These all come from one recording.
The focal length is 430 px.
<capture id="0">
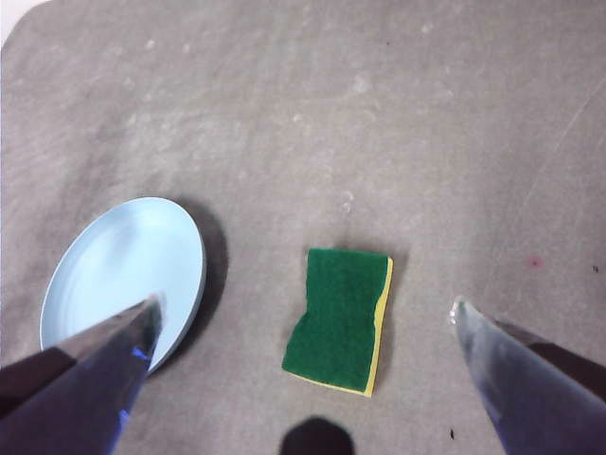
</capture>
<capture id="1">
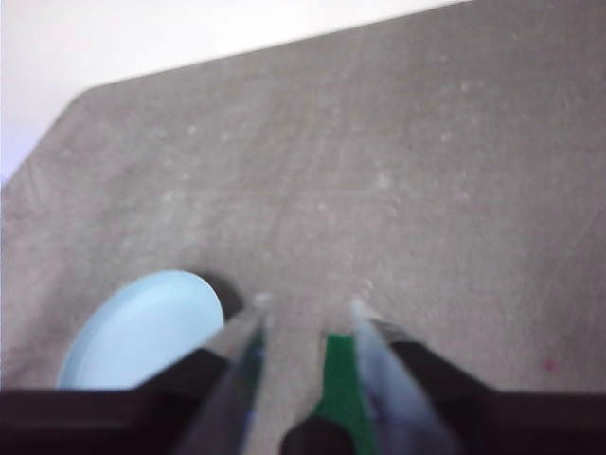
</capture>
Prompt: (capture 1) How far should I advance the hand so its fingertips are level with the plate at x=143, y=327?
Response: About 29.3 centimeters

